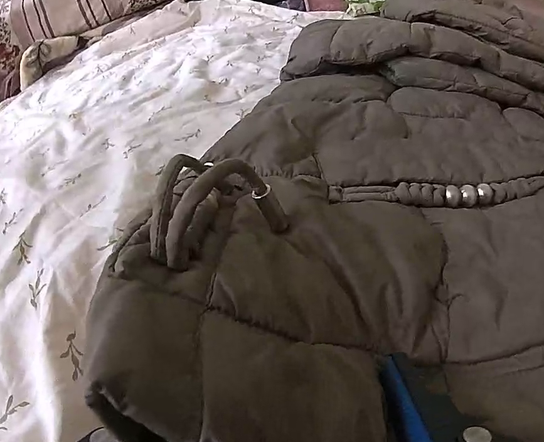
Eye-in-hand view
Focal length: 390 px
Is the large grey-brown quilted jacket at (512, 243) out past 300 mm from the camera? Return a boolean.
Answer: False
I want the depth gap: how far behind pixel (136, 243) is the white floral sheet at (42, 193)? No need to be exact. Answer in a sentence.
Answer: The depth of the white floral sheet at (42, 193) exceeds that of pixel (136, 243) by 148 mm.
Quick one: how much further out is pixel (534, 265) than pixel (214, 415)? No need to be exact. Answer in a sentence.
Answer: Relative to the camera, pixel (534, 265) is deeper than pixel (214, 415) by 61 mm.
